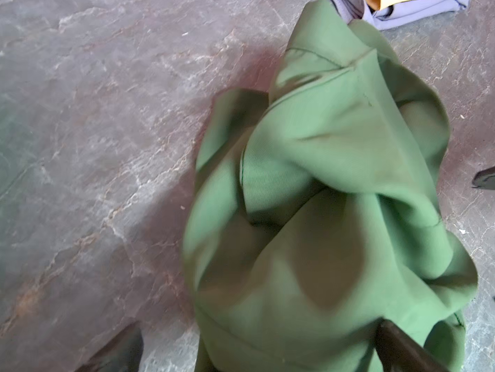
- which direction should the robot hand go, and how much, to face the cloth at pixel column 331, row 140 straight on
Report lengths in inches. Number only. Use signs: + is right and down.
= 1.4, -2.3
- How far does the hand need to go straight ahead to be even with the cloth at pixel column 331, row 140 (inches)? Number only.
= 2.2
